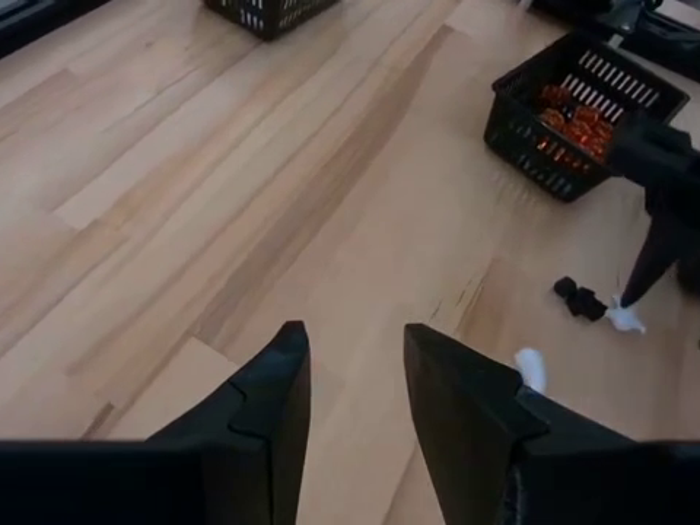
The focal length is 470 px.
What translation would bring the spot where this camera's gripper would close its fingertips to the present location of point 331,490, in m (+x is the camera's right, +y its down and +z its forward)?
(-0.013, 0.093, 0.123)

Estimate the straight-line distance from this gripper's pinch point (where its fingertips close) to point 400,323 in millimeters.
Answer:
186

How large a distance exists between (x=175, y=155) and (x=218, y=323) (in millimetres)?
134

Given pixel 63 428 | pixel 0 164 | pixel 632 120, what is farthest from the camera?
pixel 0 164

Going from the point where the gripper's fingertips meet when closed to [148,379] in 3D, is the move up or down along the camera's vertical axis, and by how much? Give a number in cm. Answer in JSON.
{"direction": "down", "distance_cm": 4.1}

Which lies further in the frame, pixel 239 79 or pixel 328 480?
pixel 239 79

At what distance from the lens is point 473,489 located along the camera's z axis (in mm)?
73

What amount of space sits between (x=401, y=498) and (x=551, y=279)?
0.613 ft

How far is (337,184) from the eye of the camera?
1.128 feet

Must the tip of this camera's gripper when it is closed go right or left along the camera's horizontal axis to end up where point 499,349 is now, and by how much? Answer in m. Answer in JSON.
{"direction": "right", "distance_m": 0.088}

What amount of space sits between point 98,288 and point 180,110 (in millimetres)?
158

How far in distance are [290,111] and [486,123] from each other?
0.519 feet

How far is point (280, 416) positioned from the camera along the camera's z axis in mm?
66

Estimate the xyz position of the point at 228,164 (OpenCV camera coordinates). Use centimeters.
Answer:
(-8.7, -7.0, 33.2)

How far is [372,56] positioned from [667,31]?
37.7 cm

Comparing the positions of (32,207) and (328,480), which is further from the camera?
(32,207)

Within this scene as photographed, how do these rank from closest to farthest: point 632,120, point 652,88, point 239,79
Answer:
point 632,120 → point 239,79 → point 652,88

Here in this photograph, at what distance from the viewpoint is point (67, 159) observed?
30.5 cm

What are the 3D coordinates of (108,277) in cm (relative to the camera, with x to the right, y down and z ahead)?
(-14.0, 0.9, 26.6)

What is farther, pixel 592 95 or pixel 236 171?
pixel 592 95

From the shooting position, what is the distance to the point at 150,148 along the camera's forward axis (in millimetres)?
325

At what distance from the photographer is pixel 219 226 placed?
30.2cm

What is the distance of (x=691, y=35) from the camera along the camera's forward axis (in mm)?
561

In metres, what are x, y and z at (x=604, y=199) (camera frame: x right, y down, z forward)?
(0.209, -0.052, 0.399)

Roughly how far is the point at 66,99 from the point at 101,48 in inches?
2.56

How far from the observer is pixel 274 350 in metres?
0.088

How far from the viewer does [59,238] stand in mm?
273
